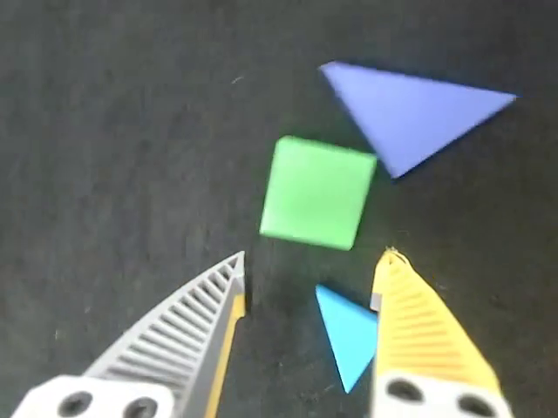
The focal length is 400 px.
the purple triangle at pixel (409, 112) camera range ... 13cm
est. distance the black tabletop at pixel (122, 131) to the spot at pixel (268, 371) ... 11cm
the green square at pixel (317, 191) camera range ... 14cm
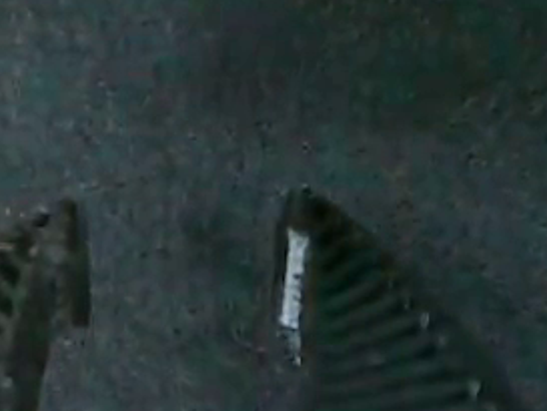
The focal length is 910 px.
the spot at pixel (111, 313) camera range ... 16cm
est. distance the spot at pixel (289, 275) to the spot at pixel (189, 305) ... 4cm
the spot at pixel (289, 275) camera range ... 12cm
